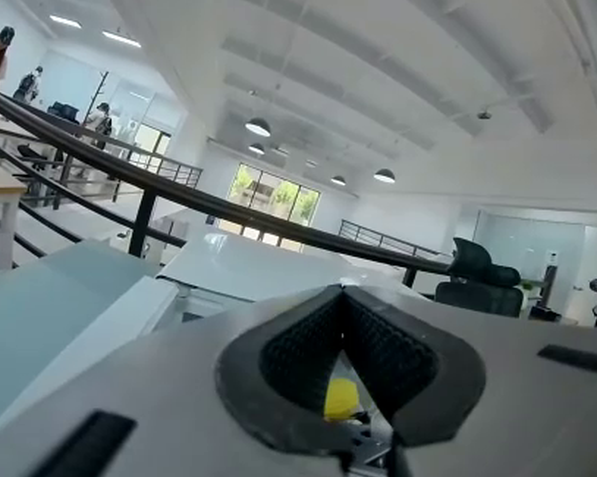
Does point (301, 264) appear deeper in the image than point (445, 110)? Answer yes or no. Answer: no
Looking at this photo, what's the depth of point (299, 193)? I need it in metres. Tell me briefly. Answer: About 5.65 meters from the camera.
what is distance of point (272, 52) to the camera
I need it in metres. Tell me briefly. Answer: Maybe 3.32 meters.
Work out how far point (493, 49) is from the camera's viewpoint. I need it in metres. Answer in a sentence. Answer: It's about 1.41 meters away.
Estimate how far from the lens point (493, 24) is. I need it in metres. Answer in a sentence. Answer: The camera is 1.09 meters from point (493, 24).
